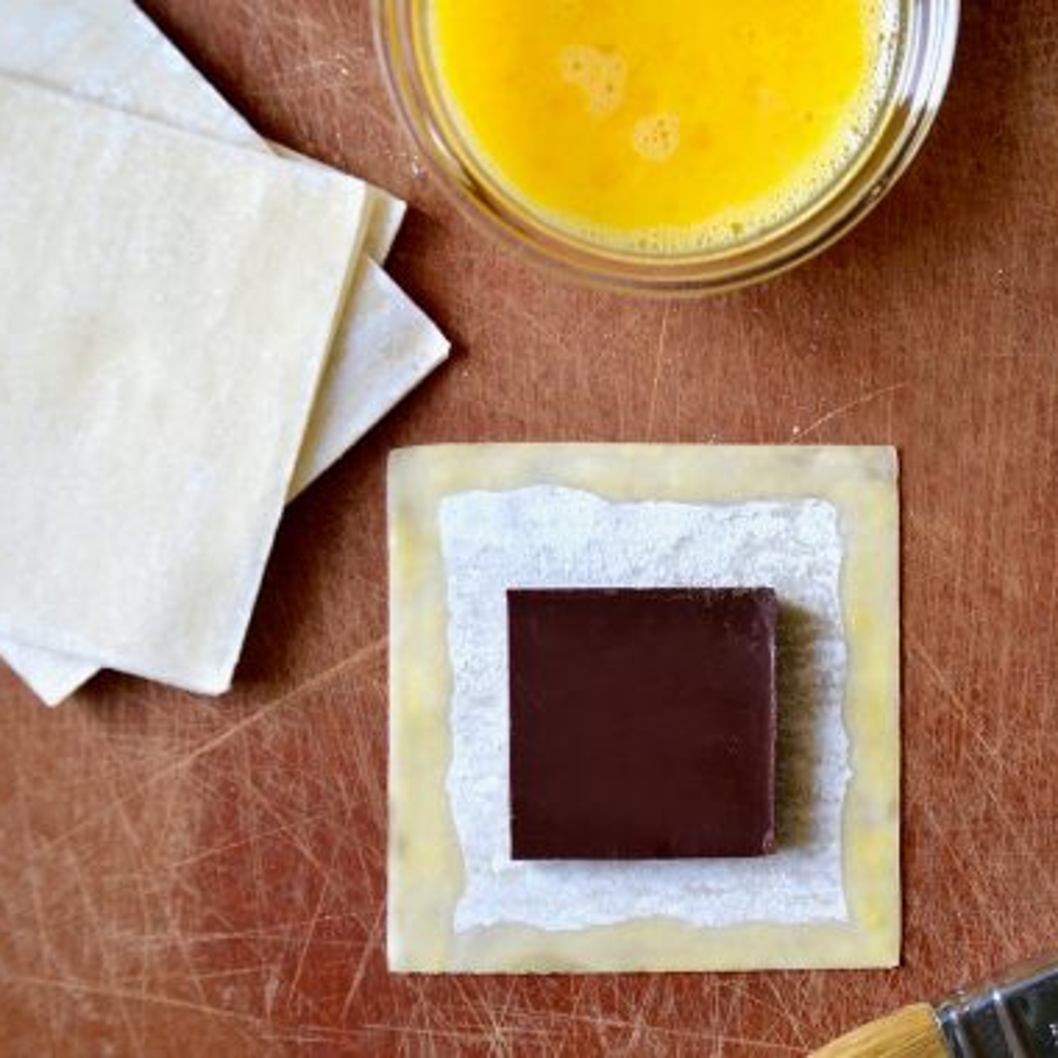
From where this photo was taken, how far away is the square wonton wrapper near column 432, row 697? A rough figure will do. Estimated at 0.45 meters.
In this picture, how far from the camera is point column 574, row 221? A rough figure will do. That's 0.43 meters.
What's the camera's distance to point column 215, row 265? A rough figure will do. About 0.44 meters.
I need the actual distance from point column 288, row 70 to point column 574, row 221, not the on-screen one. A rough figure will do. approx 0.06 meters
